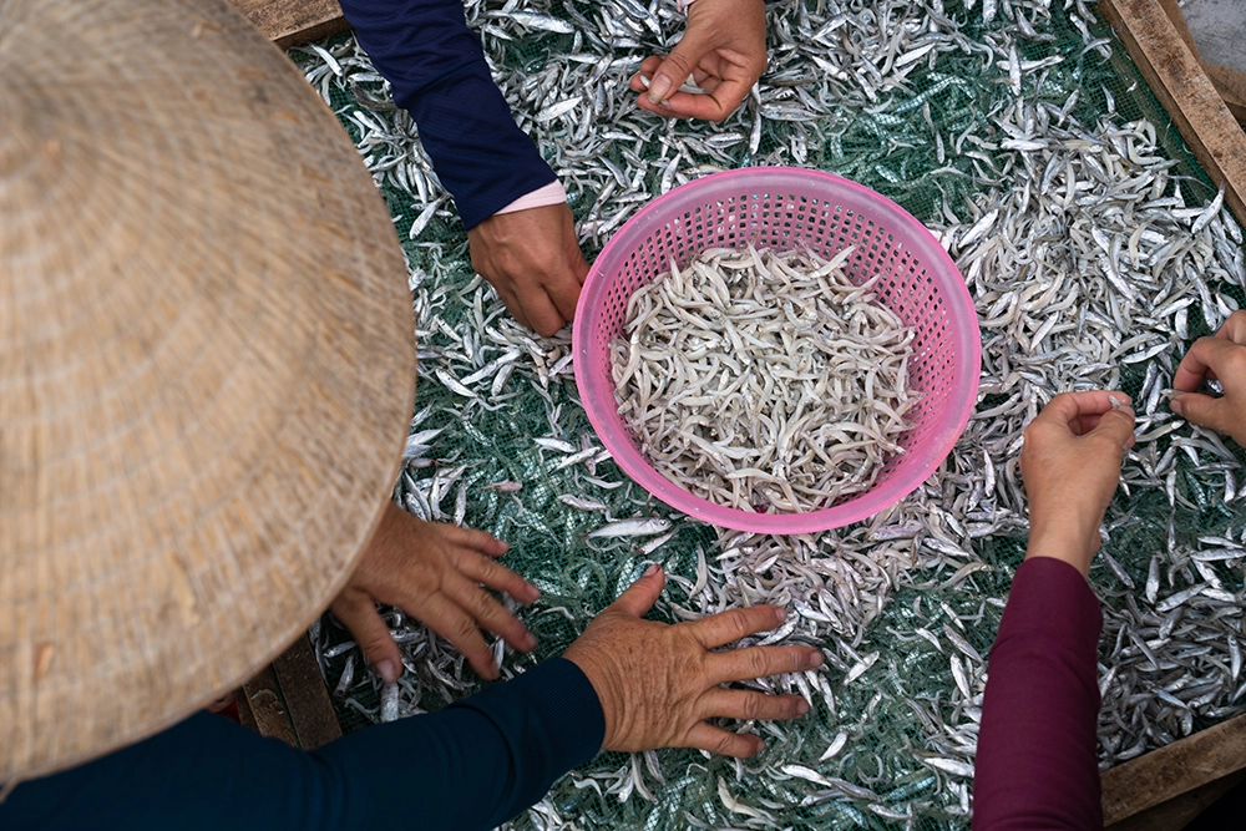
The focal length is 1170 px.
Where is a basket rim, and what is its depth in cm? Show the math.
Position in the image: (856, 503)
Edges: (576, 354), (979, 354)
Apparent size = 979 - 576 = 403 px
Physical size ~ 27.8 cm
Distance from the camera = focal length * physical size / apparent size = 1170 * 27.8 / 403 = 80.7 cm
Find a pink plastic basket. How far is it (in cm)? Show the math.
Position in the image: (790, 227)
Edges: (592, 268), (981, 358)
Apparent size = sqrt((981 - 592)**2 + (358 - 268)**2) = 399 px
Physical size ~ 29.2 cm
Distance from the camera = focal length * physical size / apparent size = 1170 * 29.2 / 399 = 85.6 cm
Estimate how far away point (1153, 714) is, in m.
0.812
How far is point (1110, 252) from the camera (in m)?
0.891
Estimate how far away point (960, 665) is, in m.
0.823
